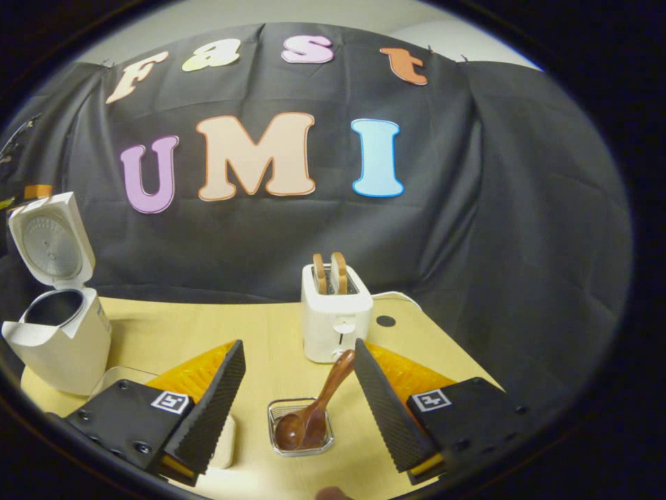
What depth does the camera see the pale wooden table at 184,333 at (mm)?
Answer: 434 mm
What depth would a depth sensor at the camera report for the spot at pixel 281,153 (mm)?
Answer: 631 mm
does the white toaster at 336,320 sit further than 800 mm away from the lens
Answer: no
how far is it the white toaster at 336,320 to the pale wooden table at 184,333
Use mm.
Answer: 395 mm
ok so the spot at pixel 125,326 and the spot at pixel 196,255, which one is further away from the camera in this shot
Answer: the spot at pixel 196,255
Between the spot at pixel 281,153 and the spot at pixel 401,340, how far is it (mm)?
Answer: 697 mm
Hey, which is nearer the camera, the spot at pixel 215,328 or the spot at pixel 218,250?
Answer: the spot at pixel 215,328
